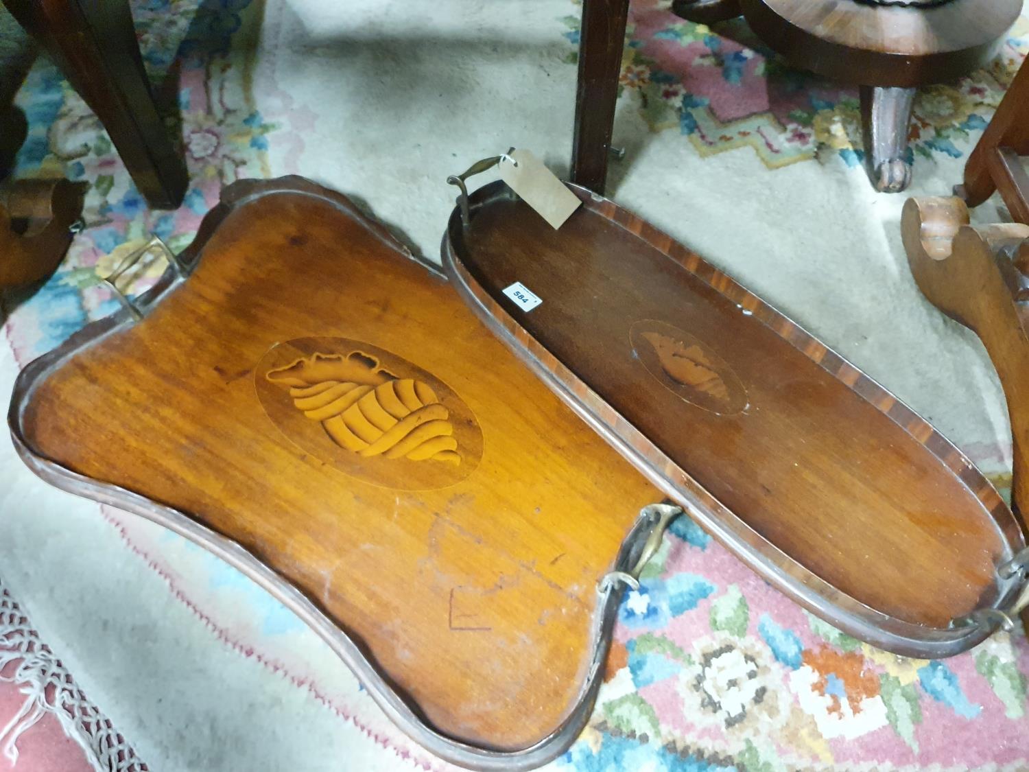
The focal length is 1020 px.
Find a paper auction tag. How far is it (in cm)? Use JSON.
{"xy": [538, 186], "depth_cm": 81.7}
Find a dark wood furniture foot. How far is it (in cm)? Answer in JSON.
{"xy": [887, 135], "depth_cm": 92.6}
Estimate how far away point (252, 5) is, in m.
1.101
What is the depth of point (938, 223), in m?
0.862
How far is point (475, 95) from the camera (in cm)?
101.5
